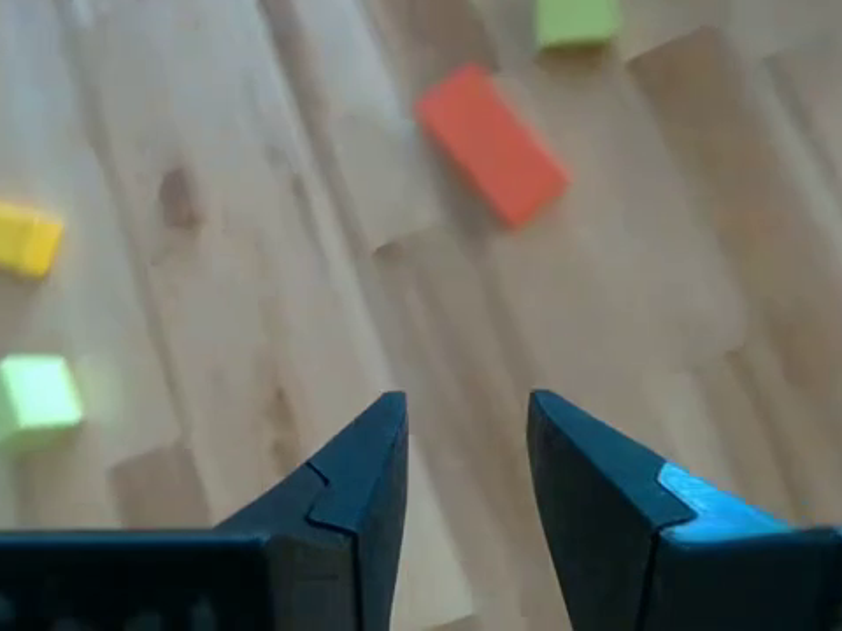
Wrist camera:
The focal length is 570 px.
**Question:** When the green block at column 20, row 404 is moved to the red rectangular block at column 469, row 120, does it go right or left in the photo? Answer in JSON.
**Answer:** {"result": "right"}

**Question:** With respect to the red rectangular block at column 469, row 120, does the green block at column 20, row 404 appear down or up in the frame? Answer in JSON.
**Answer:** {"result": "down"}

**Question:** do the fingertips undershoot the red rectangular block at column 469, row 120 when the gripper goes 95 millimetres forward? Answer in JSON.
**Answer:** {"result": true}

